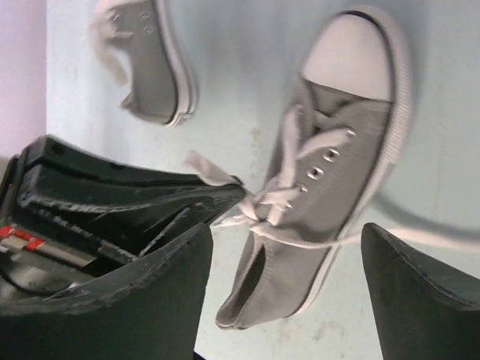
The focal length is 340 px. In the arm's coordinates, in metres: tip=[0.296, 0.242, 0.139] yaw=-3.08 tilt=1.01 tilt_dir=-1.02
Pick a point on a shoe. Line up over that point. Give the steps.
Shoe: pixel (345, 120)
Going straight down, the gripper lands at: (392, 207)
Error right in the image ≈ -0.014 m
Error up in the image ≈ 0.060 m
Image right, in the arm's axes = (cos(yaw), sin(yaw)) = (cos(-3.08), sin(-3.08)) = (-0.998, -0.062)
Image up, in the arm's axes = (-sin(yaw), cos(yaw)) = (0.062, -0.998)
Move = error right × image right + error up × image up = -0.014 × (-0.998, -0.062) + 0.060 × (0.062, -0.998) = (0.018, -0.059) m
Goal = tip + move = (0.296, 0.242) + (0.018, -0.059) = (0.314, 0.183) m
Length of the move = √(0.018² + (-0.059)²) = 0.062 m
Lined up before the move (within 0.02 m)? 0.062 ≥ 0.02, so no
